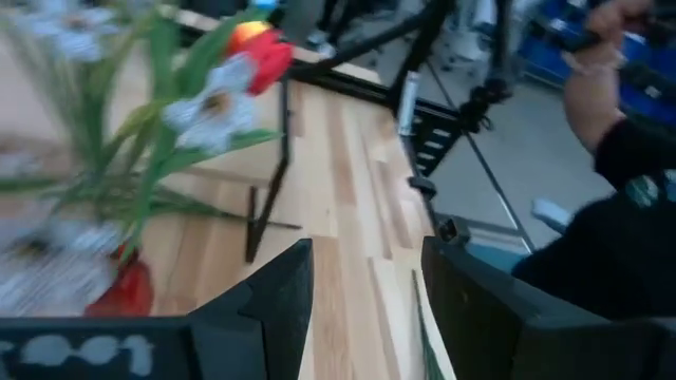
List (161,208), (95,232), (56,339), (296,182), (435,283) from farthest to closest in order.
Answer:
(296,182)
(161,208)
(95,232)
(435,283)
(56,339)

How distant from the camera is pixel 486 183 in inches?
100.71

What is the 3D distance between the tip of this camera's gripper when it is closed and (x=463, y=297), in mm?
36

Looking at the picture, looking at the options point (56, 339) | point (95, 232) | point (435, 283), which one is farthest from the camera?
point (95, 232)

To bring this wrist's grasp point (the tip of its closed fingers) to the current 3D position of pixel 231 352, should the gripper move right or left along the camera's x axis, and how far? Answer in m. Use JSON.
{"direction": "left", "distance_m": 0.024}

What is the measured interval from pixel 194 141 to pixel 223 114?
2.9 centimetres

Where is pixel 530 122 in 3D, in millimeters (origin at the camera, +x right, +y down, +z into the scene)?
(2135, -787, 3805)

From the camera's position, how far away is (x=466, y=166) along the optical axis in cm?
261.8

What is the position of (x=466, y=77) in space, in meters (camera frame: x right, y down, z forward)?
(1.492, -1.369, 4.027)

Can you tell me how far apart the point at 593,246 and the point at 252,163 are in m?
0.618

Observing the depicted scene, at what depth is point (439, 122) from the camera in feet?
3.008

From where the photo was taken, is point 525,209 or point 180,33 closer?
point 180,33

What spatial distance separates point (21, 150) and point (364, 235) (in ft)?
1.514

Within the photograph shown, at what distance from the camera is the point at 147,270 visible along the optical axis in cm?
31.0

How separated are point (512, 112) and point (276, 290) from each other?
4.343m

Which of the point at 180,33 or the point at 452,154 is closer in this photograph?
the point at 180,33

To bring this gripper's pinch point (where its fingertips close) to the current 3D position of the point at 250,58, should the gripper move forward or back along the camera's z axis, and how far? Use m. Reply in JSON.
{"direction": "forward", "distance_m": 0.116}

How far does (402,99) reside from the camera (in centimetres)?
82.0

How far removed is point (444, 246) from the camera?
0.096 metres

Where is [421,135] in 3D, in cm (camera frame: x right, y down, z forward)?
(22.5, -15.9, 94.3)

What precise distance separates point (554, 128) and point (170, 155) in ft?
15.174

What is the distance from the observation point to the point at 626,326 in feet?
0.130

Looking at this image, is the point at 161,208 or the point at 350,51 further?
the point at 350,51

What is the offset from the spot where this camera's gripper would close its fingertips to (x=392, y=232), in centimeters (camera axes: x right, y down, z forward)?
(7.6, 4.6, 45.5)

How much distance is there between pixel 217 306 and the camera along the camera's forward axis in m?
0.064

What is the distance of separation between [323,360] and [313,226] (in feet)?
0.626

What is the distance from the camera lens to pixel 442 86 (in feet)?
11.587
